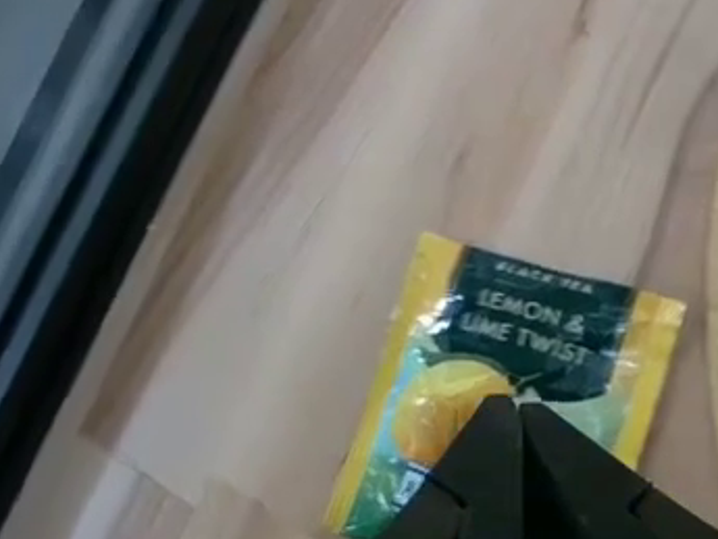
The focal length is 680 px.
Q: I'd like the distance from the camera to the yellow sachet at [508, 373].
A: Its depth is about 6.0 inches.
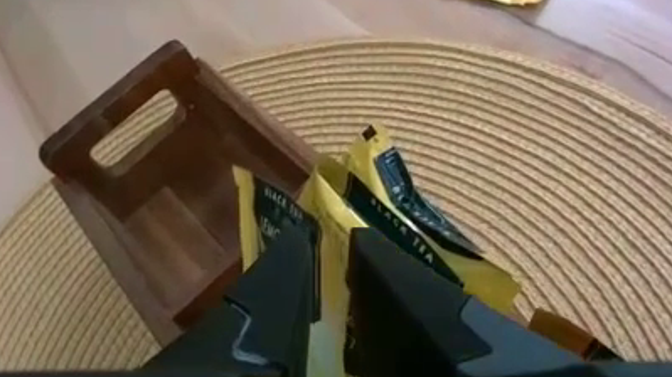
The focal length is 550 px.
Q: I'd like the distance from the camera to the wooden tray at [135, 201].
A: Its depth is about 9.1 inches.
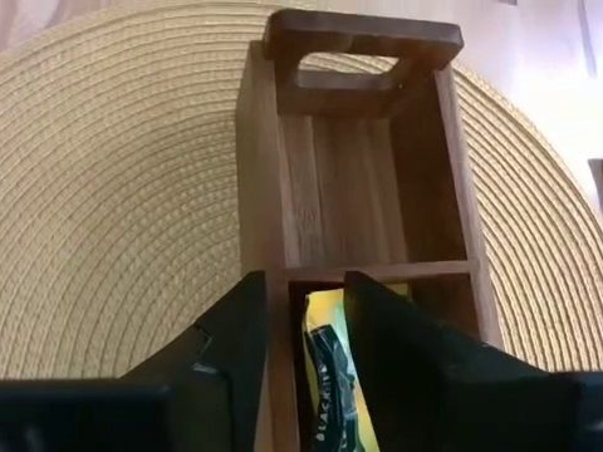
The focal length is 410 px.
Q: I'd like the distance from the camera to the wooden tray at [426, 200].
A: Its depth is about 6.3 inches.
